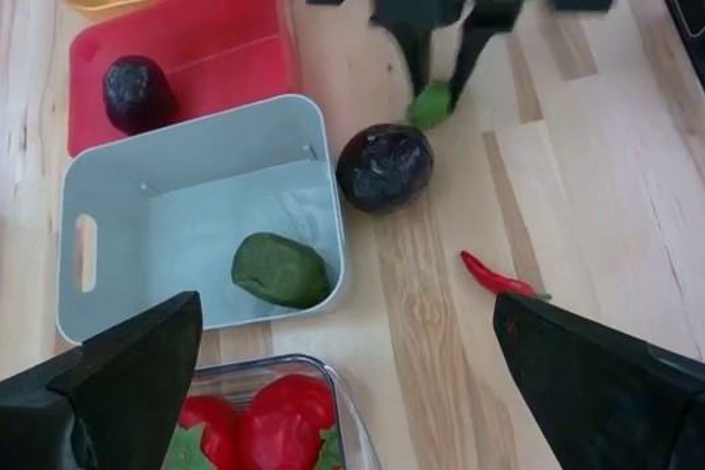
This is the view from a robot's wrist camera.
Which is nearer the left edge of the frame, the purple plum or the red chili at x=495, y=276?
the purple plum

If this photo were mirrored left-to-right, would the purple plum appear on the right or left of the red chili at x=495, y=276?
right

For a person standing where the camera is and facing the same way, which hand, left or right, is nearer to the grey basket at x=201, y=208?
left

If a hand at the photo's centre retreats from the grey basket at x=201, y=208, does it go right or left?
right

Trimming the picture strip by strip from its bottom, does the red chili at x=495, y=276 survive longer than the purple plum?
no

